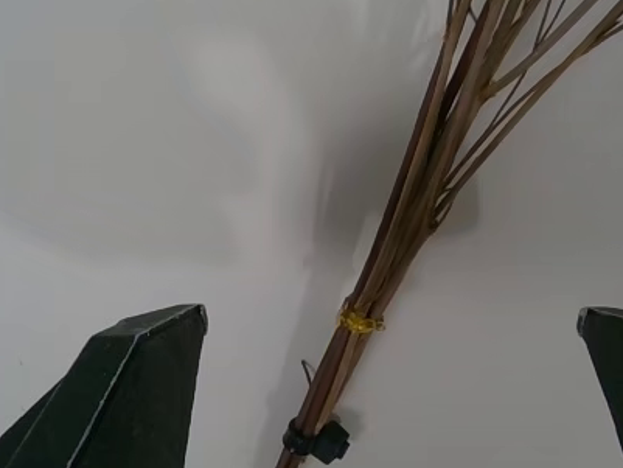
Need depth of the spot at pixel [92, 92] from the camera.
156 mm
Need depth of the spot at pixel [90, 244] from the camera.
163 mm
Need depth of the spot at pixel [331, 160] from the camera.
156 mm
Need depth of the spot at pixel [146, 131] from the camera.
157 mm
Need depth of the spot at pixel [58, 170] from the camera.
159 mm
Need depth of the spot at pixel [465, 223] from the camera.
155 mm
